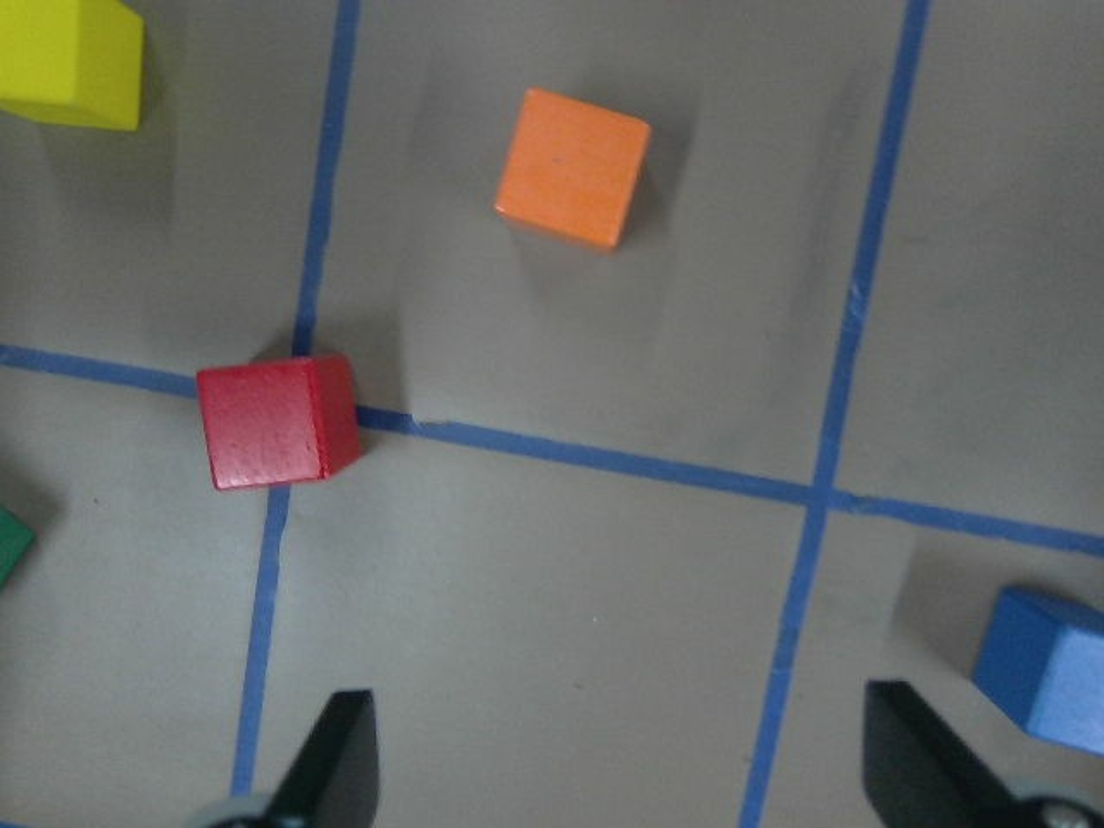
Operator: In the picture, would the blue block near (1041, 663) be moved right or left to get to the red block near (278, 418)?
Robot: Left.
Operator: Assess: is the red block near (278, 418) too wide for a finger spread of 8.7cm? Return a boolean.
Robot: False
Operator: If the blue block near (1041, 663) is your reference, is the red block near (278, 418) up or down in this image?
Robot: Up.
